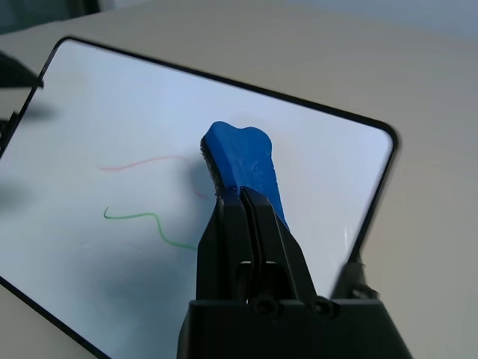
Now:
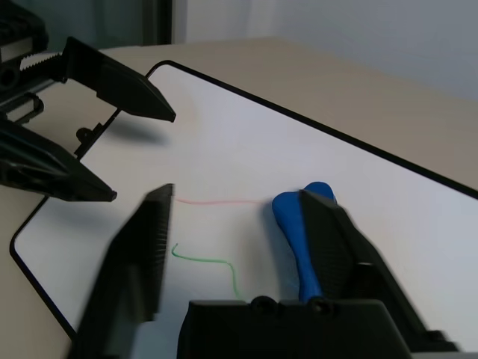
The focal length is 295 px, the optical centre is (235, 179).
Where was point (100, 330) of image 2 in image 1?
on the gripper
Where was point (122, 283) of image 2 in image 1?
on the gripper
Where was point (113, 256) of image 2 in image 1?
on the gripper
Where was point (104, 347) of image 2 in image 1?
on the gripper
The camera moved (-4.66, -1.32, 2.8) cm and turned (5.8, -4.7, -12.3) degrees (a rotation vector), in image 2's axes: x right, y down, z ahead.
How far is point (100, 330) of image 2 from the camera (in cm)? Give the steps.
Match in image 1: it moves with the camera, so can't triangulate
Estimated depth ~ 6.7 cm
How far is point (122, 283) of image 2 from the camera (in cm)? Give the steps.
Match in image 1: it moves with the camera, so can't triangulate
Estimated depth ~ 7.8 cm
